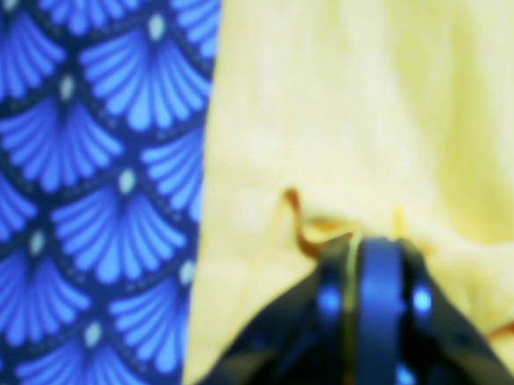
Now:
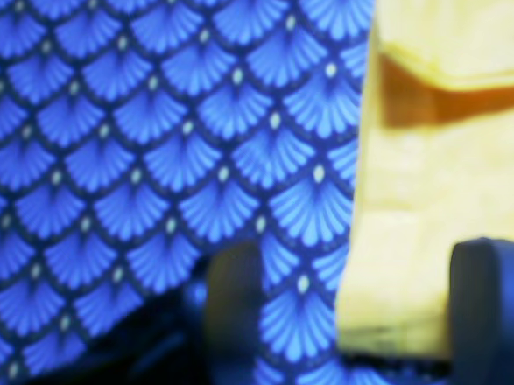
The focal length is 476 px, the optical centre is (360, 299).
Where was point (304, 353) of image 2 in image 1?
[122, 274]
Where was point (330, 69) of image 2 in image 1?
out of view
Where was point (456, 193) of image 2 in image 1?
[338, 82]
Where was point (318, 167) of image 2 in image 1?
[154, 16]
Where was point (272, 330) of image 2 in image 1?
[78, 238]
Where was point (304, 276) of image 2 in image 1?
[127, 168]
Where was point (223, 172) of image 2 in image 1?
[11, 2]
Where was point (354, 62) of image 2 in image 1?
out of view
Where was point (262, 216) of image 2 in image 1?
[68, 76]
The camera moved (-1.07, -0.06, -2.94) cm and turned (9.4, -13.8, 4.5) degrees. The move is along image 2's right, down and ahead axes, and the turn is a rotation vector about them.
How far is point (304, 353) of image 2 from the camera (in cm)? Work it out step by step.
Match in image 1: (122, 274)
Lens distortion: small
Without the rotation = (122, 274) rotated by (-9.4, 13.8, -4.5) degrees = (253, 365)
Shift in x = 253 − 304 = -51 px
Pixels from centre = 253 − 360 = -107 px
Depth = (focal length × move right − pixels from centre × move ahead) ÷ shift = (476 × (-1.07) − (-107) × (-2.94)) ÷ (-51) = (-509.32 − 314.58) ÷ (-51) = -823.9 ÷ (-51) = 16.2 cm
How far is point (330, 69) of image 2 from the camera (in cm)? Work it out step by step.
Match in image 1: out of view, so can't triangulate
Depth ≈ 17.3 cm
